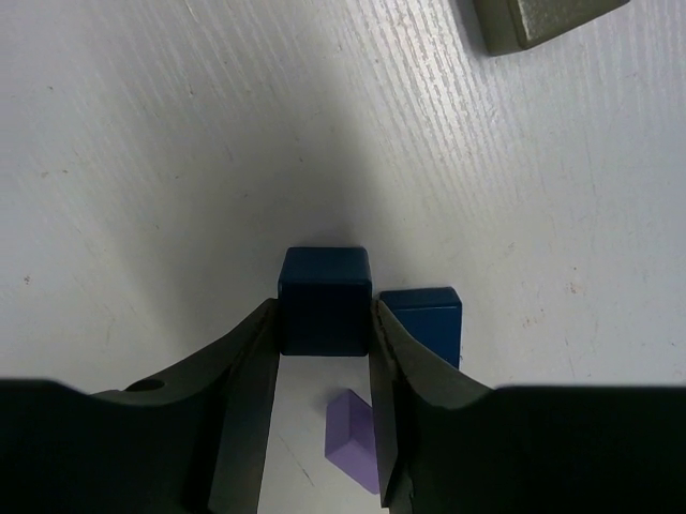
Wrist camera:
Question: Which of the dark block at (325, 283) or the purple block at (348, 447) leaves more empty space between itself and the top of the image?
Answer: the purple block

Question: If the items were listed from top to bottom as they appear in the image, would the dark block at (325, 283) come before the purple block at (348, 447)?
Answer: yes

